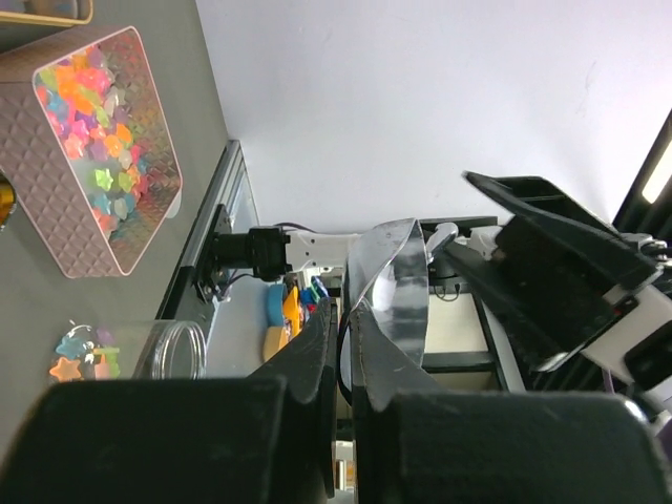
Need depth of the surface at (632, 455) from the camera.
30 mm

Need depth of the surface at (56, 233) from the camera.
316 mm

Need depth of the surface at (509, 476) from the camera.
29 mm

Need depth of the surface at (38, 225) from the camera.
310 mm

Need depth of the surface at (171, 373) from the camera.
348 mm

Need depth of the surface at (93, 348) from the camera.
359 mm

